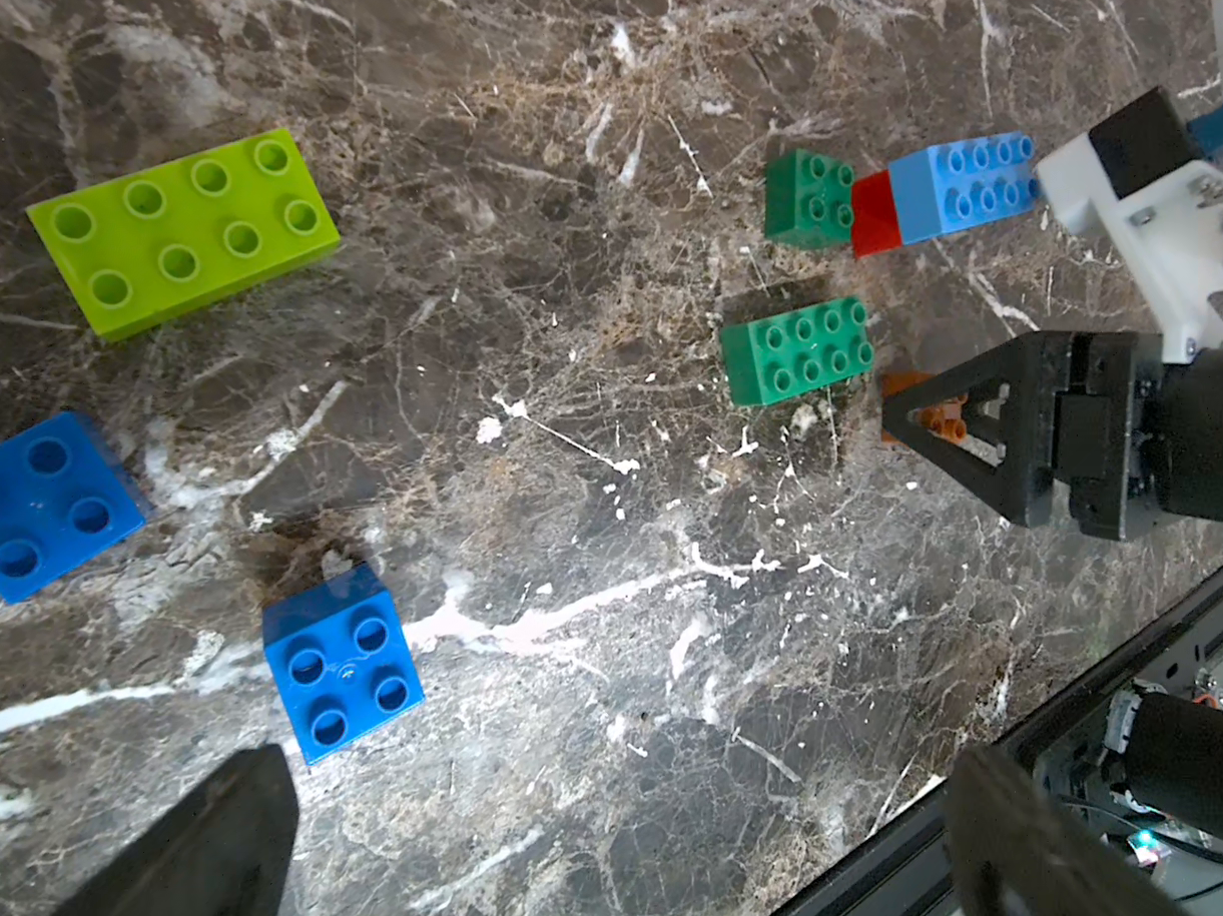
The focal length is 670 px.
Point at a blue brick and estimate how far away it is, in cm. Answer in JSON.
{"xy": [960, 182], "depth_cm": 26.6}
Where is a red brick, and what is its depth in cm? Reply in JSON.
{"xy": [874, 214], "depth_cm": 29.7}
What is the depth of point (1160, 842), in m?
0.43
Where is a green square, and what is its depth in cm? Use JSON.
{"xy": [809, 197], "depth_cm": 28.1}
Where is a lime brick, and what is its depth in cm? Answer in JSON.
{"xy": [186, 229], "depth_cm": 17.4}
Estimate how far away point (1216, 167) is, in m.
0.23
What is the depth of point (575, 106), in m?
0.25
